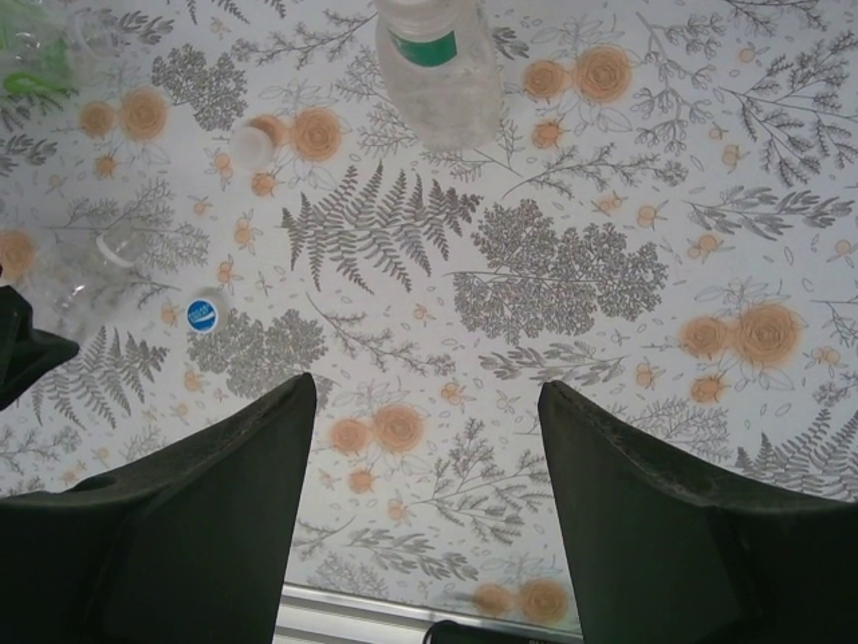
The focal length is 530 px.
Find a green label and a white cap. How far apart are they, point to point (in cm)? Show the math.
Green label: at (426, 54), depth: about 23.4 cm
White cap: at (251, 148), depth: about 40.2 cm
Offset across the image: about 13.7 cm
Depth offset = 40.2 - 23.4 = 16.8 cm
Straight-line distance = sqrt(offset across the image^2 + depth offset^2) = sqrt(13.7^2 + 16.8^2) = 21.7 cm
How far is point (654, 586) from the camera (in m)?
0.073
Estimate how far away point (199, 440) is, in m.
0.096
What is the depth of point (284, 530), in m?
0.120
